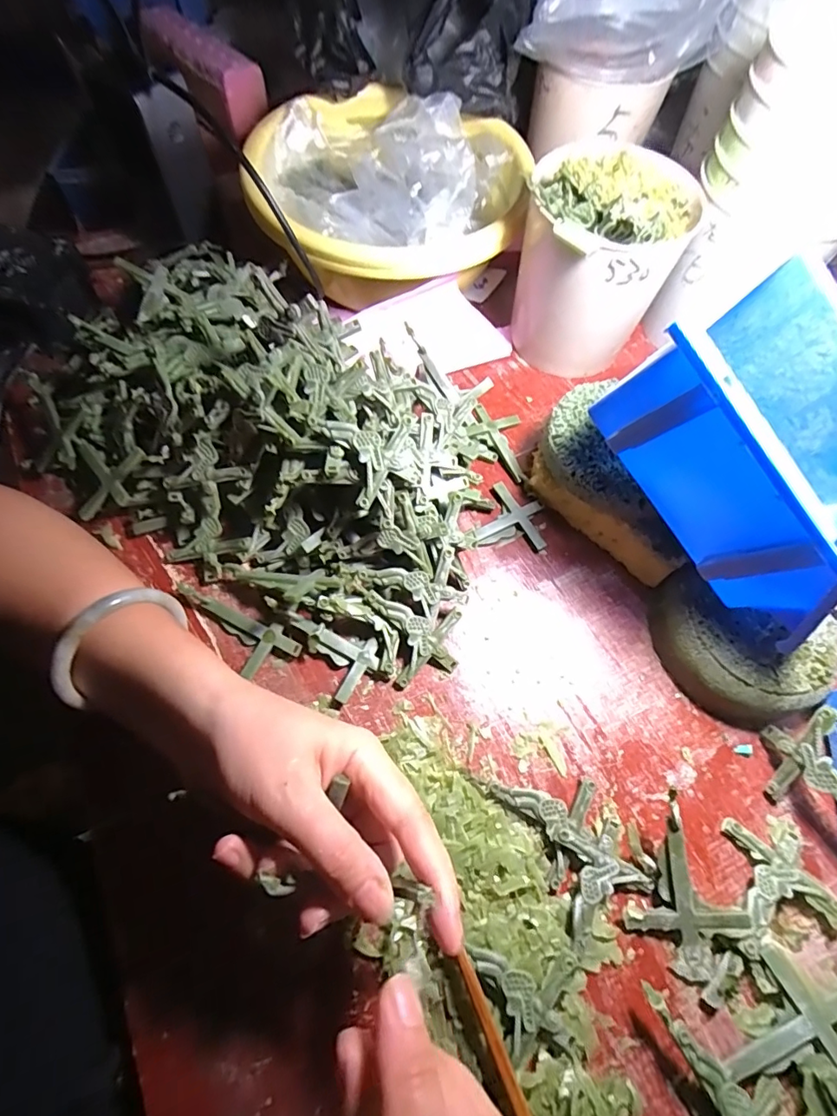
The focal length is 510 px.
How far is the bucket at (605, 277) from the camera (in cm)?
37.7
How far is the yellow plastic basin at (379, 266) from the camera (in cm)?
41.1
